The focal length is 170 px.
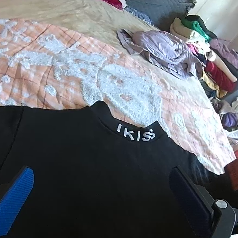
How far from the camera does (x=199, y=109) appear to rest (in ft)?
1.986

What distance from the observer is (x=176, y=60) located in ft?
2.431

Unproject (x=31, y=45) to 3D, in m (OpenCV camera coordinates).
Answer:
(-0.185, -0.164, 0.302)

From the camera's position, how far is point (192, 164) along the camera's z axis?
32.9cm

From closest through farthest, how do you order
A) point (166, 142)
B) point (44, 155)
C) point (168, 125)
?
point (44, 155) < point (166, 142) < point (168, 125)

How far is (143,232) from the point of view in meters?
0.181

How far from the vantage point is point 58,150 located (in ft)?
0.605

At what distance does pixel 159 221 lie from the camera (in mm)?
205

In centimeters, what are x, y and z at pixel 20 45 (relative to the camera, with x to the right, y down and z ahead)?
(-20.1, -15.7, 28.1)

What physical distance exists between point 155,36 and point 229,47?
191.9 cm

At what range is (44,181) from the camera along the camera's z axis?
0.152 metres

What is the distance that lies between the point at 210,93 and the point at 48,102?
5.780 ft

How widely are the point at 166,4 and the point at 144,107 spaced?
176.3 cm

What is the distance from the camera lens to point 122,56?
50.2 centimetres

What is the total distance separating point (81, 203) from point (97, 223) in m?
0.030

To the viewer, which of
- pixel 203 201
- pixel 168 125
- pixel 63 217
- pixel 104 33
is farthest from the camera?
pixel 104 33

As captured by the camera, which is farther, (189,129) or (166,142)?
(189,129)

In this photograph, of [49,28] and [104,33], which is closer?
[49,28]

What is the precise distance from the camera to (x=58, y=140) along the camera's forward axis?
19.3 cm

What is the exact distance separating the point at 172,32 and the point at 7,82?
73.11 inches

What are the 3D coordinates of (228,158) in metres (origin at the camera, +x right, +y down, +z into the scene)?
(0.426, 0.144, 0.527)

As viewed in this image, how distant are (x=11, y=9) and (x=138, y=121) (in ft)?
1.784

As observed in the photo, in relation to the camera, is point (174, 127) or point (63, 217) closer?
point (63, 217)
